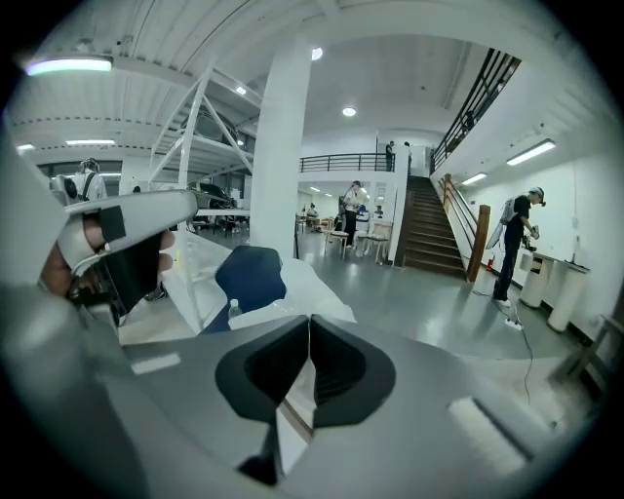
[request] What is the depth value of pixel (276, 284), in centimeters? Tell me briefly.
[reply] Seen from the camera, pixel (276, 284) lies at a depth of 86.2 cm.
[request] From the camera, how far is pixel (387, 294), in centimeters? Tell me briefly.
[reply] The distance between the lens and pixel (387, 294) is 159.2 cm.
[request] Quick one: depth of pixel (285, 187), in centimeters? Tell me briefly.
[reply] Along the camera's viewing axis, pixel (285, 187) is 97.3 cm out.
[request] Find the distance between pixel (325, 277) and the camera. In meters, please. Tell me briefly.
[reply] Looking through the camera, pixel (325, 277) is about 2.008 m away.
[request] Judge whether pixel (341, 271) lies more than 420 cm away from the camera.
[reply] no
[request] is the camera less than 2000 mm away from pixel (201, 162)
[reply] yes
